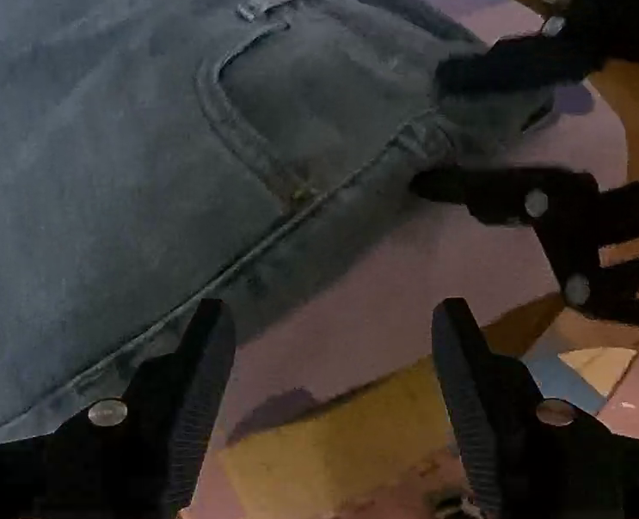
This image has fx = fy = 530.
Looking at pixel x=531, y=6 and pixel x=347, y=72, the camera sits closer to pixel x=347, y=72.
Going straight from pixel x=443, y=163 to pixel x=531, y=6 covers 0.15m.
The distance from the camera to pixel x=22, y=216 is 0.17m.
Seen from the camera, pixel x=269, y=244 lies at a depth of 0.16m.
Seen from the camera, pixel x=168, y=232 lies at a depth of 0.16m.
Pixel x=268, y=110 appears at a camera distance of 0.18m.
